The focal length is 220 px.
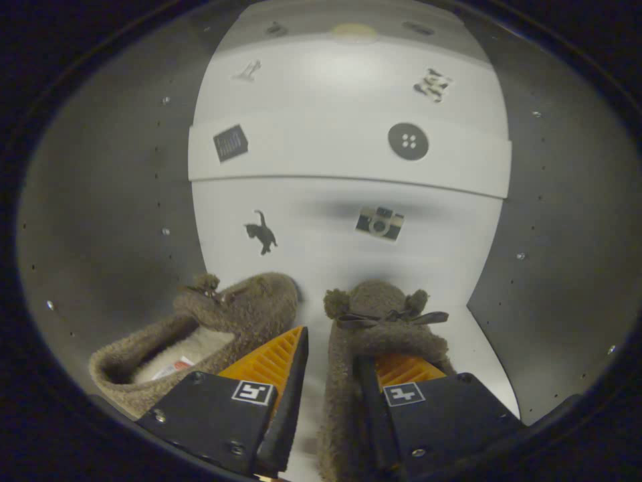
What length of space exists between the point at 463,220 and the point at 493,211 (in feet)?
0.134

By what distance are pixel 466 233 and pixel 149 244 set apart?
1.034ft

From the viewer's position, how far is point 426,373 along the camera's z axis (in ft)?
0.251

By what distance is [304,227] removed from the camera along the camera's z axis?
21.4 centimetres

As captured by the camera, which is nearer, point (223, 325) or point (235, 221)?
point (223, 325)

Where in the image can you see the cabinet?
[99,201]

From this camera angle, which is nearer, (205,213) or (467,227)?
(467,227)

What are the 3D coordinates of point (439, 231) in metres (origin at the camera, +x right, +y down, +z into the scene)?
(0.116, -0.011, 0.195)

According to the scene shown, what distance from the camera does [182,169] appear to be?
0.636 ft

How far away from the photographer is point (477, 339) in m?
0.170

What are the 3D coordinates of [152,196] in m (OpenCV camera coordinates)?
(-0.162, -0.050, 0.159)

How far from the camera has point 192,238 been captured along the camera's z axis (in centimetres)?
23.0

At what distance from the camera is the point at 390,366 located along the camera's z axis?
91 mm

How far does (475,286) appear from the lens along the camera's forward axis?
21.2 cm

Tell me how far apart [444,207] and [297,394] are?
206mm

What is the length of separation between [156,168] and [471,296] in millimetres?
386

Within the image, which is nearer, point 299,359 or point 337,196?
point 299,359

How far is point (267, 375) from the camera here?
0.276ft
